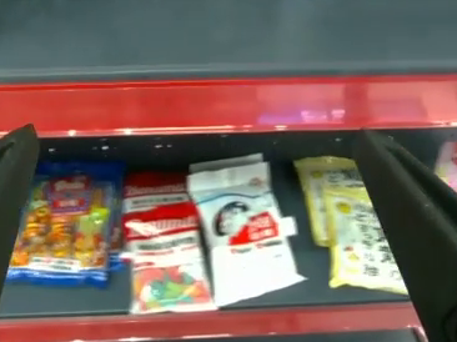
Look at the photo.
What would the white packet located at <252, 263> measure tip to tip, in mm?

205 millimetres.

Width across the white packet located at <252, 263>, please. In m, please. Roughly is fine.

0.12 metres.

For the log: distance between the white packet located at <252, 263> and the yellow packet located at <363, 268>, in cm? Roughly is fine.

17 centimetres.

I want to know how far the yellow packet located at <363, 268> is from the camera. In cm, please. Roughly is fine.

62 centimetres.

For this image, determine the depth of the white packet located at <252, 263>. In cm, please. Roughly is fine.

62 centimetres.

